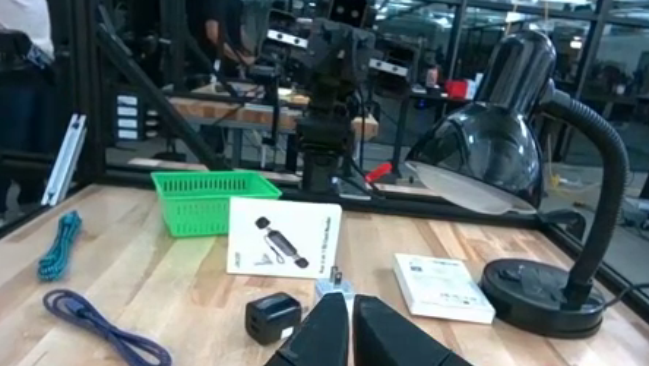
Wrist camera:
Operator: If you cropped rows off the top of the photo one at a time, which of the gloss-black lamp near (x=502, y=141) or the matt white card near (x=281, y=239) would disappear first?
Robot: the gloss-black lamp
Operator: Should an alarm that triggers when the matt white card near (x=281, y=239) is right of the gripper in the camera view stay silent?
Robot: yes
Operator: Which side of the gloss-black lamp near (x=502, y=141) is its near side to the gripper, right or left, as the camera sees it?
Robot: left
Operator: Pulling the gloss-black lamp near (x=502, y=141) to centre it in the picture: is the leading edge its right or left side?
Robot: left
